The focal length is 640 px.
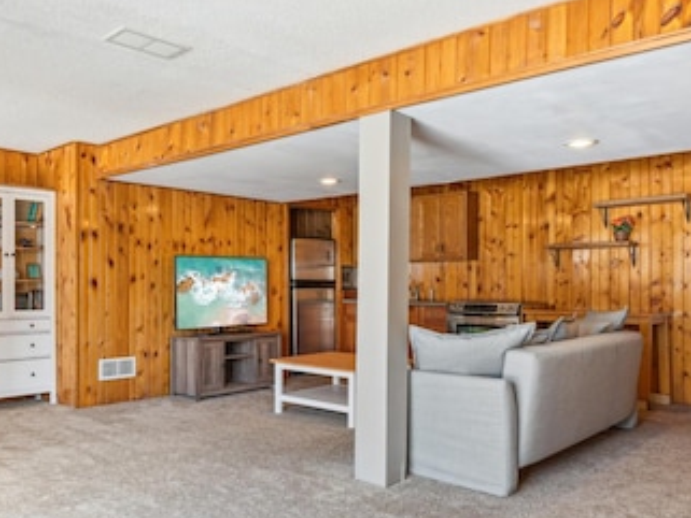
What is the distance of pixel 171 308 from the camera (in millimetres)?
5965

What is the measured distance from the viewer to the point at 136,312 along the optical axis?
563 centimetres

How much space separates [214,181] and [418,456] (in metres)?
3.30

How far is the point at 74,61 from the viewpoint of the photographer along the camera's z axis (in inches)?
127

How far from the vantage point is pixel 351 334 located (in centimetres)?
780

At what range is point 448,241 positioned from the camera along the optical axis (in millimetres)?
7083

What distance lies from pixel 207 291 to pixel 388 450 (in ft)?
11.1

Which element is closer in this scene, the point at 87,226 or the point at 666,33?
the point at 666,33

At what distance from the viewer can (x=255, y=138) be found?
4073mm

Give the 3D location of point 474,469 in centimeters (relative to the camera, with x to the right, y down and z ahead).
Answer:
(62, 107, 339)

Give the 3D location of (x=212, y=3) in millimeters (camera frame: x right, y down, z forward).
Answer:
(-579, -1090, 2694)

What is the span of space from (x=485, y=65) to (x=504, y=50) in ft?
0.33

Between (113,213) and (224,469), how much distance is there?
293 centimetres

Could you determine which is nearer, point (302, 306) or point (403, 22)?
point (403, 22)

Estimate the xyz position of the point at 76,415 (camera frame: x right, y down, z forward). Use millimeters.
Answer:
(-2106, 1236, 4640)

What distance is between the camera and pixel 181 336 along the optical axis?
5897 mm

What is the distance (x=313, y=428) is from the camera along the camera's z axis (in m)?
4.50

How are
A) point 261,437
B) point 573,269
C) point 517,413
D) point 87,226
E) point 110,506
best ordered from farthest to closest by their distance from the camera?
1. point 573,269
2. point 87,226
3. point 261,437
4. point 517,413
5. point 110,506

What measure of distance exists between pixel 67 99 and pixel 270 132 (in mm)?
1341

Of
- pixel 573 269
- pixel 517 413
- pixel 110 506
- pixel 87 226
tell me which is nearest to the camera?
pixel 110 506

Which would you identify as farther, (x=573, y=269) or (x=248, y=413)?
(x=573, y=269)

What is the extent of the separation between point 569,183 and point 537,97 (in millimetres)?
3343

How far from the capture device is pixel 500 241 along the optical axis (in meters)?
7.05
